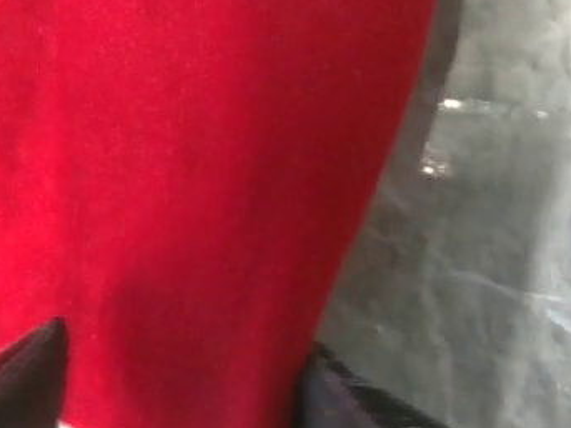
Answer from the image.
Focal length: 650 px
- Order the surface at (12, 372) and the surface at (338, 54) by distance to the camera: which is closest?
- The surface at (12, 372)
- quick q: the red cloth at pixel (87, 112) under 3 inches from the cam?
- No
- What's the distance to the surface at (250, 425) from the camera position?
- 5 inches
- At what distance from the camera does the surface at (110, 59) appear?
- 5 inches
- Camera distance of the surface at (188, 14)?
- 5 inches
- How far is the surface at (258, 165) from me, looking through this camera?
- 5 inches
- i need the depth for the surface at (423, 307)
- 6 inches
